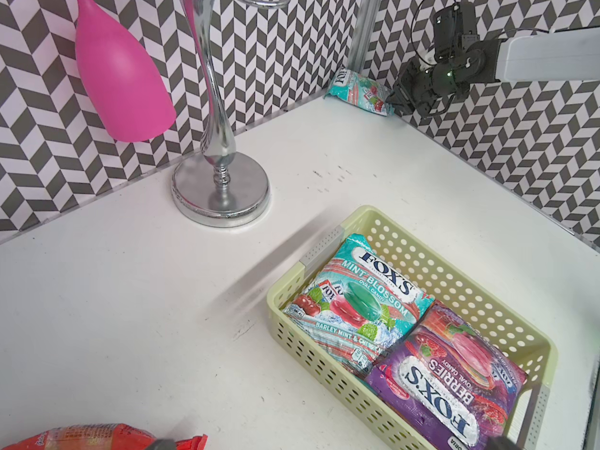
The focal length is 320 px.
gripper goes 0.4 meters forward, fingertips past the teal candy bag at <359, 307>? (yes/no)
yes

Which way sideways should the purple candy bag at <445, 379> move so that it sits halfway across the photo horizontally?
left

Which direction, right or left, takes the gripper farther from the teal candy bag at <359, 307>?
left

Considering only the image's vertical axis, to reach the teal candy bag at <359, 307>, which way does the purple candy bag at <445, 379> need to move?
up

